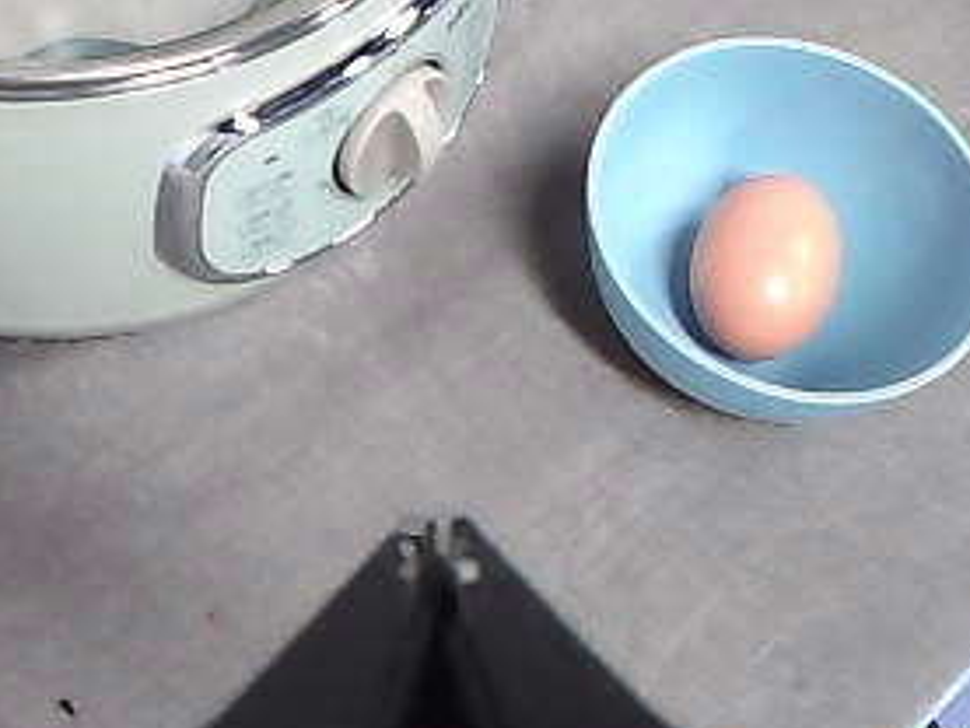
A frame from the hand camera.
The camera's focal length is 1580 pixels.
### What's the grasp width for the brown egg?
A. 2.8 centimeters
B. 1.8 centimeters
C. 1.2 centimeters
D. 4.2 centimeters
D

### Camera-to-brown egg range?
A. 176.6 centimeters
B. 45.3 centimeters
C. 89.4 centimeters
B

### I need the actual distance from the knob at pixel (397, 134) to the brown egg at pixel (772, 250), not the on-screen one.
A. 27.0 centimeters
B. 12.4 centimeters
B

